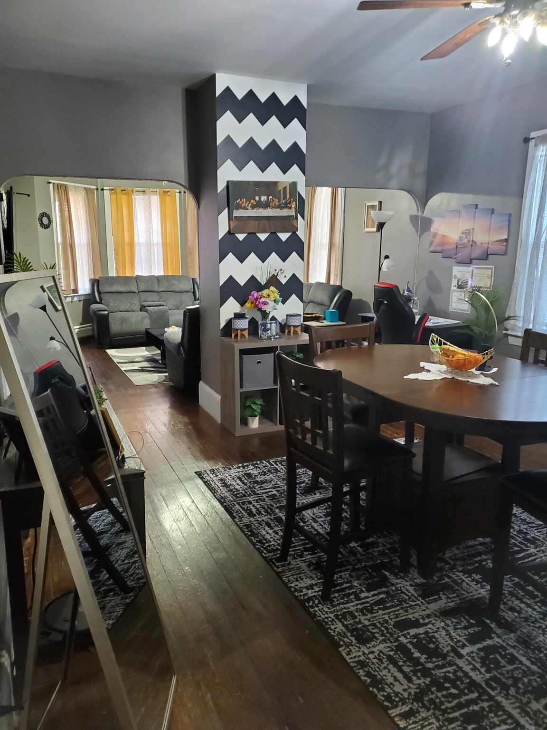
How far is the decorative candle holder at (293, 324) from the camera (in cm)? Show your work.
Opposite edges: (292, 313), (292, 335)
Actual size ≈ 19.2 cm
Size in the image = 335 - 313 = 22 px
Focal length ≈ 550 px
Distance from the camera = focal length * actual size / size in the image = 550 * 19.2 / 22 = 480.0 cm
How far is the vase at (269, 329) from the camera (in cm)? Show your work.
Opposite edges: (272, 316), (272, 340)
Actual size ≈ 19.5 cm
Size in the image = 340 - 316 = 24 px
Distance from the camera = focal length * actual size / size in the image = 550 * 19.5 / 24 = 446.9 cm
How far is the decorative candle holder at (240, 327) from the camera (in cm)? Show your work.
Opposite edges: (239, 312), (240, 339)
Actual size ≈ 22.2 cm
Size in the image = sqrt((240 - 239)^2 + (339 - 312)^2) = 27 px
Distance from the camera = focal length * actual size / size in the image = 550 * 22.2 / 27 = 452.2 cm
